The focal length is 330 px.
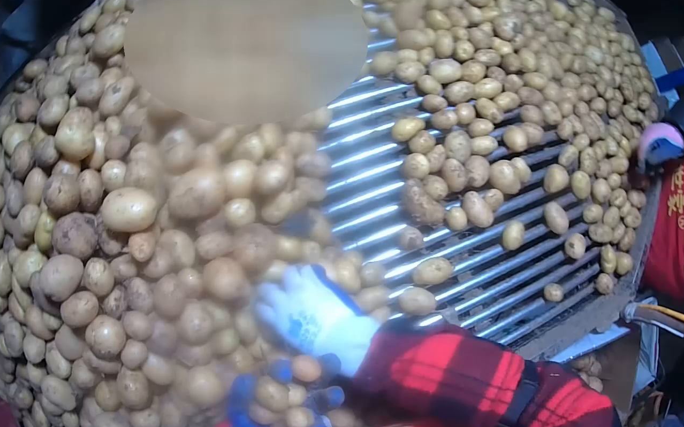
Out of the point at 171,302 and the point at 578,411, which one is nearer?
the point at 578,411

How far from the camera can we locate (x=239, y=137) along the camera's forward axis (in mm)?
393

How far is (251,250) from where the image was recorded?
0.358 m

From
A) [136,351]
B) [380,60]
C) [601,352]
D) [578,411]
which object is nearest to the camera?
[578,411]

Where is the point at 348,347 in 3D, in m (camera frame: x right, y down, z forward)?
(0.005, 0.138, 0.318)

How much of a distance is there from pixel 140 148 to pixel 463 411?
1.485 feet

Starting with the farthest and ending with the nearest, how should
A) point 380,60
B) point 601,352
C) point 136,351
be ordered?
point 601,352 > point 380,60 > point 136,351

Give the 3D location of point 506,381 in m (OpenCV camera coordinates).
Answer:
(0.149, 0.151, 0.244)

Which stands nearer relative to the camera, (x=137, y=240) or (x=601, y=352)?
(x=137, y=240)

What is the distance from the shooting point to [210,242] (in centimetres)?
34.1

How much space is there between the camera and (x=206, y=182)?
0.321m

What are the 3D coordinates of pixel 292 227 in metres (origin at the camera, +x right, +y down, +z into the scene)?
(-0.065, 0.018, 0.427)

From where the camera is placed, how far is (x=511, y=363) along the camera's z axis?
0.258 meters

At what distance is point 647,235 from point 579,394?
0.491m

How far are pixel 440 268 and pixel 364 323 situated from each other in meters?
0.169

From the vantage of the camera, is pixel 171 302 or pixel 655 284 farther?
pixel 655 284

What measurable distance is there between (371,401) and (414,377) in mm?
191

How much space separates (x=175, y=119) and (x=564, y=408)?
0.518m

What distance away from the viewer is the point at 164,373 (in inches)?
12.53

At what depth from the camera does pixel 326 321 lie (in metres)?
0.322

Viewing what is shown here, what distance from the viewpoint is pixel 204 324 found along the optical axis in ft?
1.060

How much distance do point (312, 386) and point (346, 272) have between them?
0.160 metres

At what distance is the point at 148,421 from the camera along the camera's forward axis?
30.3cm
